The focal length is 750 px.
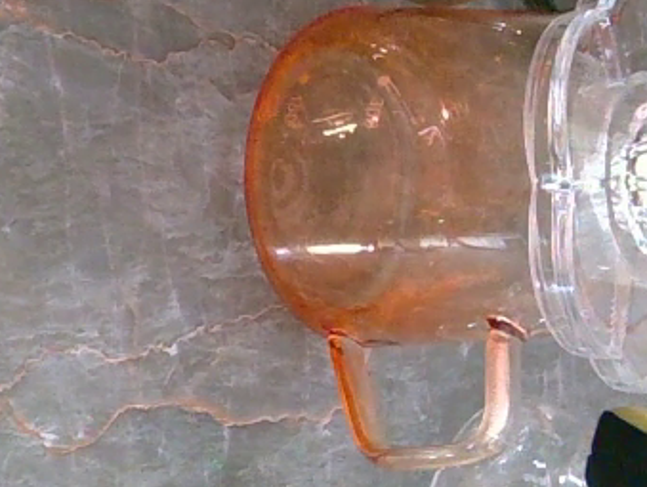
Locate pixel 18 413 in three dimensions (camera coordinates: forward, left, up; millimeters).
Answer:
(168, 70, -39)

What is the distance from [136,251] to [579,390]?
0.261 meters

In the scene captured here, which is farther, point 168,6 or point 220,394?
point 220,394

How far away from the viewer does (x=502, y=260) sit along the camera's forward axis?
0.174 m

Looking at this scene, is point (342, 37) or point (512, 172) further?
point (342, 37)

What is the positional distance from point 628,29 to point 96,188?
5.08 inches

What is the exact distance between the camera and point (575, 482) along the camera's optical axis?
379mm

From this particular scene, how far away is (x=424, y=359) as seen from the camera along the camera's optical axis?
0.941 ft

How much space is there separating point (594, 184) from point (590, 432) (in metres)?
0.258

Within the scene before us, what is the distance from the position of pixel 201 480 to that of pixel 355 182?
93mm

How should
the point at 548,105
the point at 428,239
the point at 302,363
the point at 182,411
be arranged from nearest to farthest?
the point at 548,105, the point at 428,239, the point at 182,411, the point at 302,363

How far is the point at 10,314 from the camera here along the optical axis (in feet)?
0.543

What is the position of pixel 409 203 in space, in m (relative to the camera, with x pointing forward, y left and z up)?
(0.182, -0.020, 0.010)

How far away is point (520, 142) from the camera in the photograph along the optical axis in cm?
16.4

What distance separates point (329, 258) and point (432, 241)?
29 mm

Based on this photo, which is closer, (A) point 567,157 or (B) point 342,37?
(A) point 567,157

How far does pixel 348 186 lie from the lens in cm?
19.0

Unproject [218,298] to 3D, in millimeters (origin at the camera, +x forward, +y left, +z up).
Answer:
(212, 30, -15)

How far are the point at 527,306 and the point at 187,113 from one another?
0.098 meters

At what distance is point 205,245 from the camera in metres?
0.207

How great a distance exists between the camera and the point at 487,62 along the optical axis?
17.5 cm

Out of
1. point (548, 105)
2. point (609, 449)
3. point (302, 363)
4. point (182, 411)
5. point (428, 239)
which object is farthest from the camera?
point (302, 363)

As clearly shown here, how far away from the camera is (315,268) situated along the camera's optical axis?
20.0 cm
